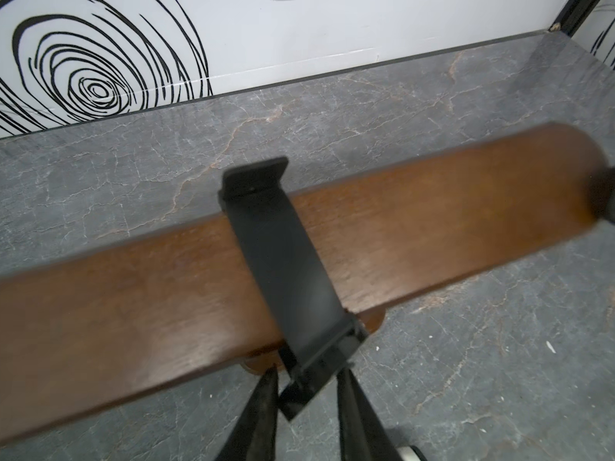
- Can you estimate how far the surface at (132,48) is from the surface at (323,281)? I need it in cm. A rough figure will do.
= 40
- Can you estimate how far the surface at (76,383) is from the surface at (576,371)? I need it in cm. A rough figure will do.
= 32
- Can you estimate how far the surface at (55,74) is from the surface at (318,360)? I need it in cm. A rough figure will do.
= 46
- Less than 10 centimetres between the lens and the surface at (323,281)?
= Yes.
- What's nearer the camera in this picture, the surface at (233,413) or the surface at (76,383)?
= surface at (76,383)
